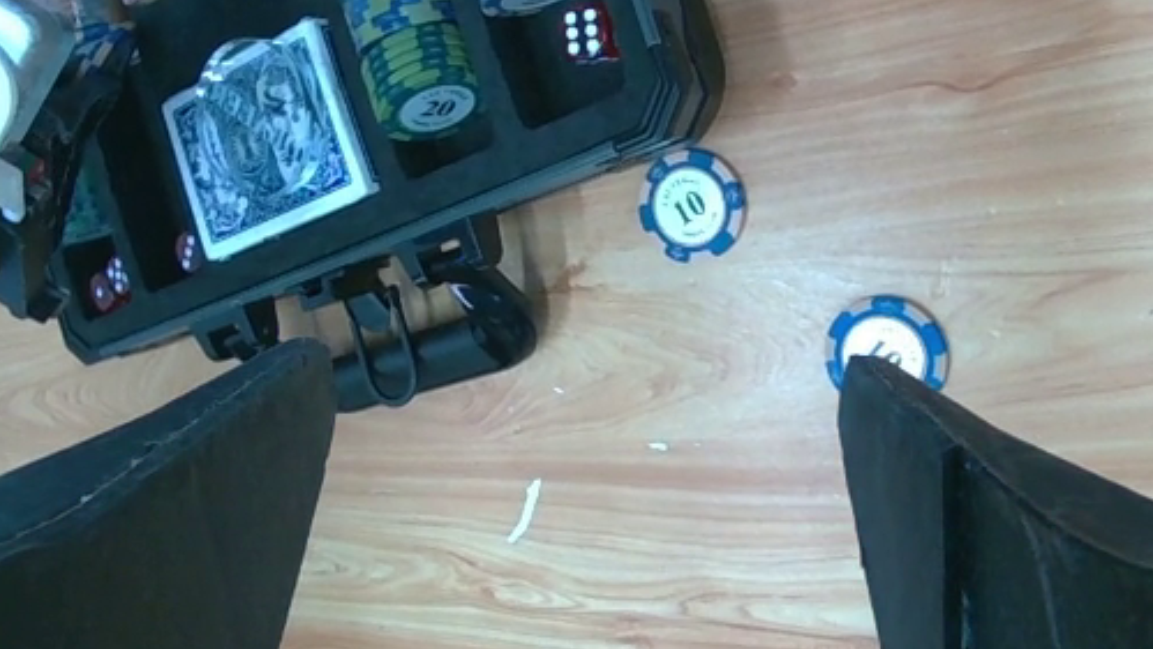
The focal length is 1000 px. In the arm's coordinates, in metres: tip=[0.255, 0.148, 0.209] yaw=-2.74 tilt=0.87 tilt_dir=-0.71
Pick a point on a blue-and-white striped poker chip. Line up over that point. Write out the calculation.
Blue-and-white striped poker chip: pixel (886, 326)
Where the gripper would land: (892, 236)
Gap right in the image ≈ 0.000 m
Gap up in the image ≈ -0.029 m
Image right, in the arm's axes = (cos(yaw), sin(yaw)) = (cos(-2.74), sin(-2.74)) = (-0.920, -0.391)
Image up, in the arm's axes = (-sin(yaw), cos(yaw)) = (0.391, -0.920)
Move = gap right * image right + gap up * image up = 0.000 * (-0.920, -0.391) + (-0.029) * (0.391, -0.920) = (-0.011, 0.027) m
New position = tip + move = (0.255, 0.148) + (-0.011, 0.027) = (0.244, 0.175) m
Distance to move = sqrt((-0.011)^2 + 0.027^2) = 0.029 m
Already lined up (within 0.02 m)? 0.029 >= 0.02, so no
